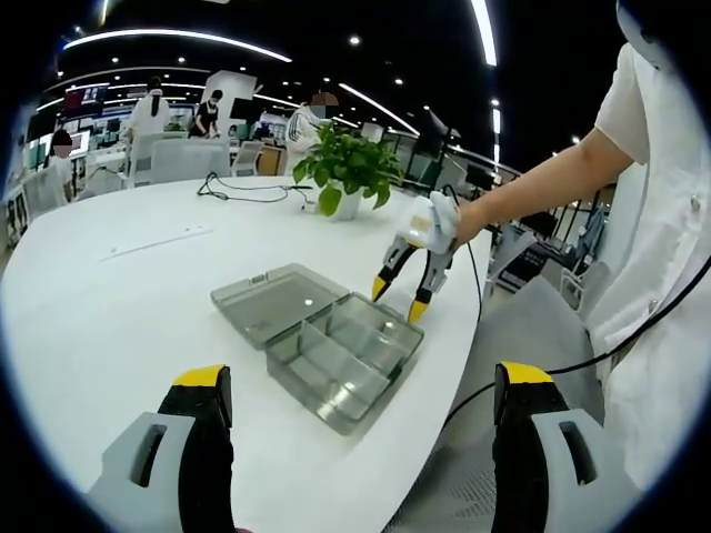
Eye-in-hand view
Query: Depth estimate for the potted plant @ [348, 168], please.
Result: 65.1 centimetres
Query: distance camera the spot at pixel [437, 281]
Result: 32.8 centimetres
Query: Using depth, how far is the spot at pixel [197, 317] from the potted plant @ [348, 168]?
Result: 56.7 centimetres
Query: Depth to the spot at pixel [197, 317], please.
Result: 24.5 centimetres
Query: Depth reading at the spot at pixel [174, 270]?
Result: 30.1 centimetres
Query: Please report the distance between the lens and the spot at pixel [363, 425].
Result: 19.3 centimetres
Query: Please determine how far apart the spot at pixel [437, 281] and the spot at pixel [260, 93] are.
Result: 601.6 centimetres
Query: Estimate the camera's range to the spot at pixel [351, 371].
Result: 24.4 centimetres
